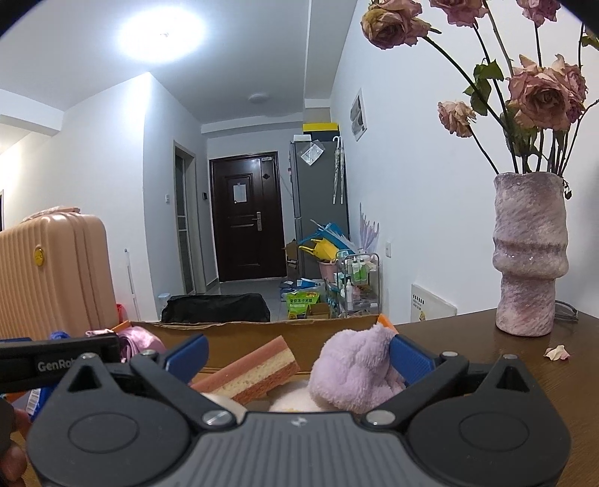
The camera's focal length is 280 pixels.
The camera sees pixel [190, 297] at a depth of 113 centimetres.
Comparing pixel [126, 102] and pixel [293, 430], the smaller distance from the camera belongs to pixel [293, 430].
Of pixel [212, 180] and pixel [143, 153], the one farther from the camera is pixel [212, 180].
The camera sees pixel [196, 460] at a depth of 4 centimetres.
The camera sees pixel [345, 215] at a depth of 276 centimetres.
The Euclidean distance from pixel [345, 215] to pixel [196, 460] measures 282 centimetres.
